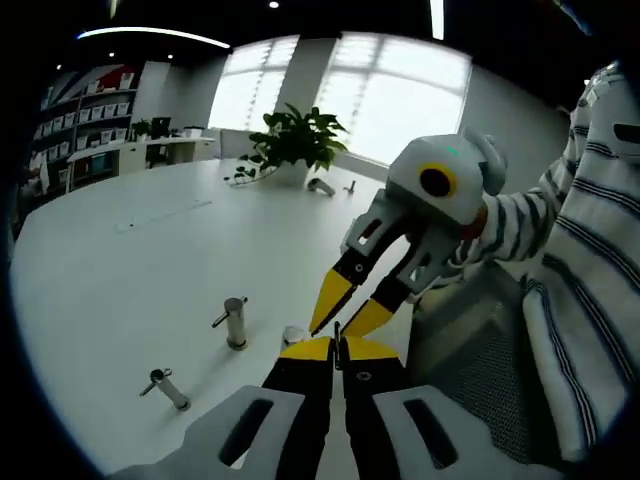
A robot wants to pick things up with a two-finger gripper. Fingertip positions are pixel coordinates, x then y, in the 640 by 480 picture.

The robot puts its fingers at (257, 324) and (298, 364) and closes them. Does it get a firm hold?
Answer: No

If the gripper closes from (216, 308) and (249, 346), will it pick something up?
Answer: Yes

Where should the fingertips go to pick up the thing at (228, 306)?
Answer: [[216, 313], [250, 339]]

